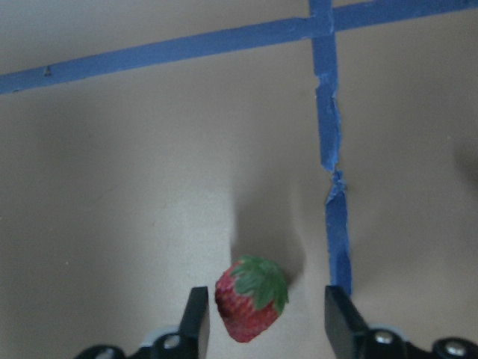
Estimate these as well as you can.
Q: how far is the strawberry at (x=252, y=307) off the gripper centerline, left or right? (Unit: cm) Just the number. Positive means right.
A: -0.7
